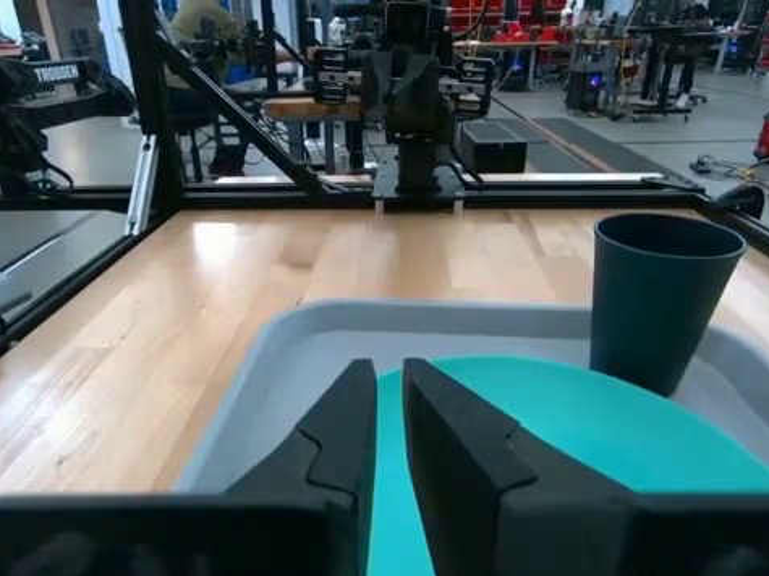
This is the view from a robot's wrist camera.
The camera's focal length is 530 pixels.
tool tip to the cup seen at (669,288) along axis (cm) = 19
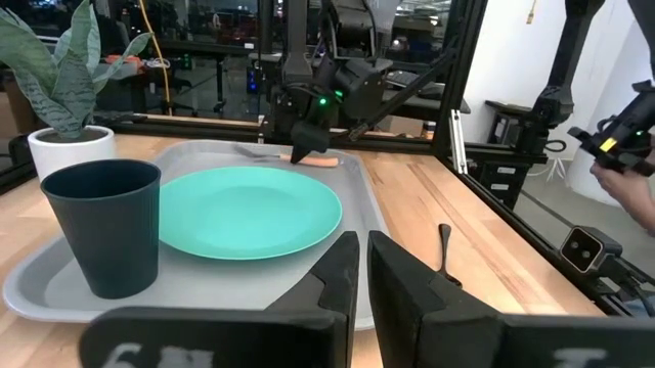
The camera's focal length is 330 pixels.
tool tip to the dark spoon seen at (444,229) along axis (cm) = 32
